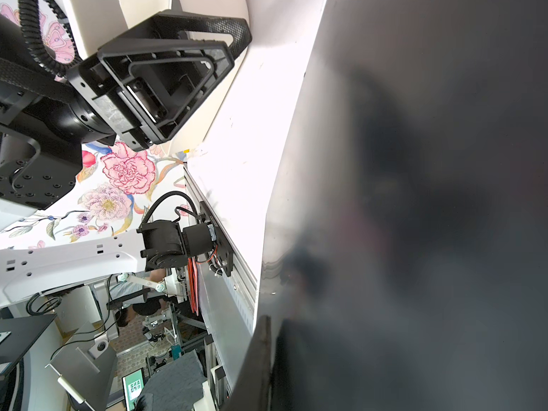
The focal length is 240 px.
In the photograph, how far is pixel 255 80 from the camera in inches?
10.51

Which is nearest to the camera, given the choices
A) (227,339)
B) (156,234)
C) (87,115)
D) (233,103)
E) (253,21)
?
(87,115)

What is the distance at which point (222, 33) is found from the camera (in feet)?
0.58

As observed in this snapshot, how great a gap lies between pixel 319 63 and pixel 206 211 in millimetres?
448

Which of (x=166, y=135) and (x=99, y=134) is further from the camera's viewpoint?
(x=99, y=134)

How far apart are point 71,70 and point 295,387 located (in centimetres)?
29.9

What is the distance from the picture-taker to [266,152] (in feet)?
0.91

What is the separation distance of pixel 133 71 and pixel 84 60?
0.03 meters

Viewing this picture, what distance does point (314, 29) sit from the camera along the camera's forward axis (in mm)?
177

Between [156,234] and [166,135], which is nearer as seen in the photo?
[166,135]

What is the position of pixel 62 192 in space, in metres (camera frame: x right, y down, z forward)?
(-0.209, -0.012, 0.236)

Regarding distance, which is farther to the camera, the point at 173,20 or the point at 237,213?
the point at 237,213

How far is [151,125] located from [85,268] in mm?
340

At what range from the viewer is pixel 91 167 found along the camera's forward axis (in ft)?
2.12

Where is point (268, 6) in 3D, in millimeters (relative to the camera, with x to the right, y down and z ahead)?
(-5, -176, 219)

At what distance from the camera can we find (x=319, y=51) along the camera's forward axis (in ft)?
0.58

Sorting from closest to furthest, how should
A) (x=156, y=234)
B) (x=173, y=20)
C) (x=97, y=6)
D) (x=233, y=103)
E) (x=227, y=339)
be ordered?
(x=97, y=6) < (x=173, y=20) < (x=233, y=103) < (x=156, y=234) < (x=227, y=339)

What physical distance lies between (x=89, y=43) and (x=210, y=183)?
1.201 feet

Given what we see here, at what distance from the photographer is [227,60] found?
145 millimetres

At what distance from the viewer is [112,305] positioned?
0.80 metres

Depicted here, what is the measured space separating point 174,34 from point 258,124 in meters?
0.12

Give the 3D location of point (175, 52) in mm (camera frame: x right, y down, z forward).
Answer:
(-61, -88, 143)

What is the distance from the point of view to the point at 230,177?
0.40 m
